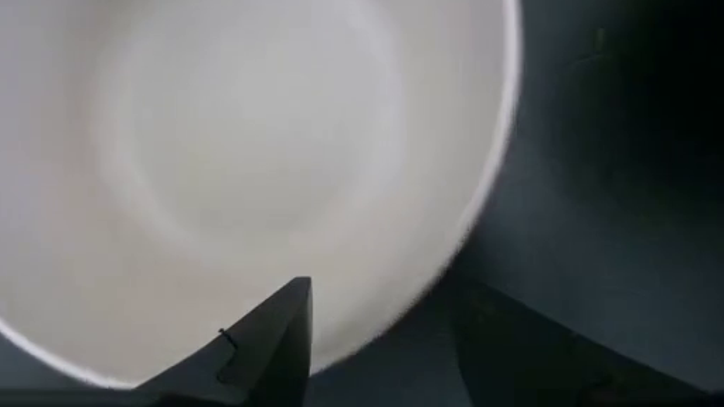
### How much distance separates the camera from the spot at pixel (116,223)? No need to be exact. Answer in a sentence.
Relative to the camera, the spot at pixel (116,223) sits at a depth of 168 mm.

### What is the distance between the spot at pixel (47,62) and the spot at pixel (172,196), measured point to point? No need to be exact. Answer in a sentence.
The Euclidean distance from the spot at pixel (47,62) to the spot at pixel (172,196) measures 68 mm.

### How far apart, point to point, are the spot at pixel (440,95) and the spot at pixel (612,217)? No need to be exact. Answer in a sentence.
Taking depth into account, the spot at pixel (440,95) and the spot at pixel (612,217) are 74 mm apart.

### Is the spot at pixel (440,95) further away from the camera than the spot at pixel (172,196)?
No

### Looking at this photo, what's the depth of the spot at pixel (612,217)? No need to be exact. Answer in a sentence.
Looking through the camera, the spot at pixel (612,217) is about 162 mm away.

